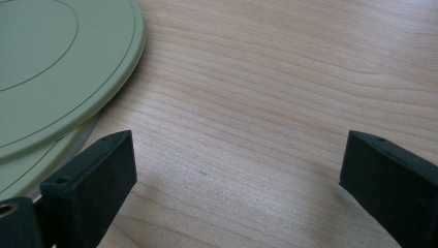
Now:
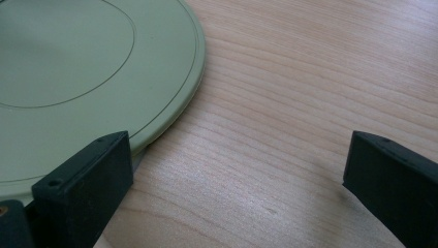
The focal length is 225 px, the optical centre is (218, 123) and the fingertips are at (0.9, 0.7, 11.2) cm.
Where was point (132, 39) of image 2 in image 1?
[76, 28]
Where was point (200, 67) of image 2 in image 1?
[136, 50]
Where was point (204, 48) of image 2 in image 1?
[142, 33]
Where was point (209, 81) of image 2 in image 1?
[154, 64]
